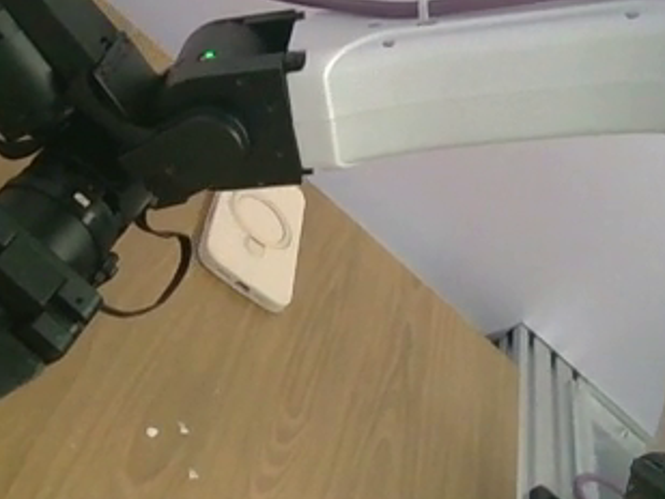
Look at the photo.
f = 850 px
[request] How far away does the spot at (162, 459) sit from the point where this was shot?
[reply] 44.5 cm
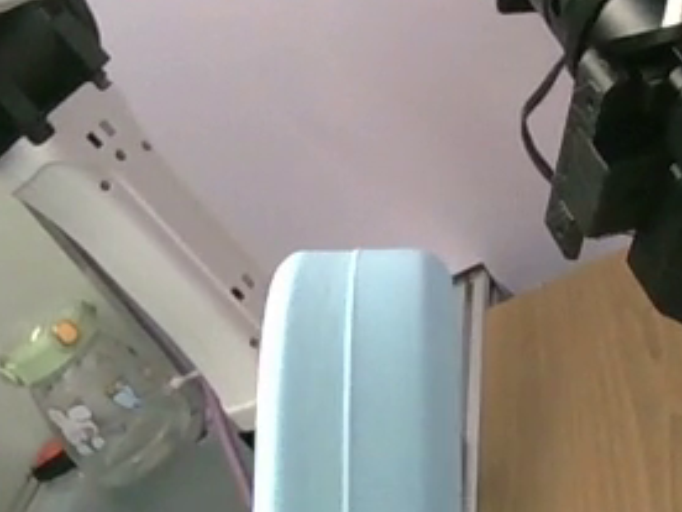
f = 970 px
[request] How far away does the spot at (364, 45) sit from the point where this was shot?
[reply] 76.9 cm
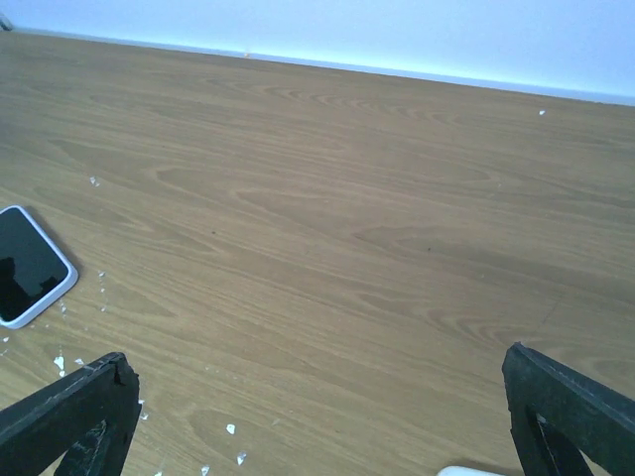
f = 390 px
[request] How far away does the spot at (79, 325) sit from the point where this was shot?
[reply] 35.2 cm
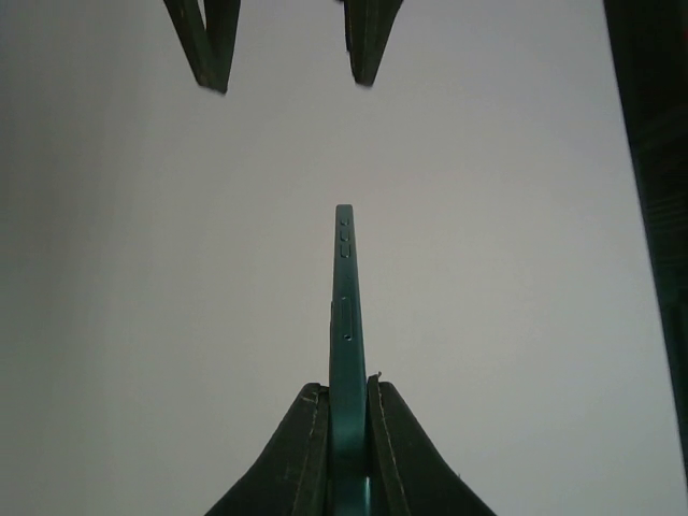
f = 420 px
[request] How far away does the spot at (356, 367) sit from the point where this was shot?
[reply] 9.5 cm
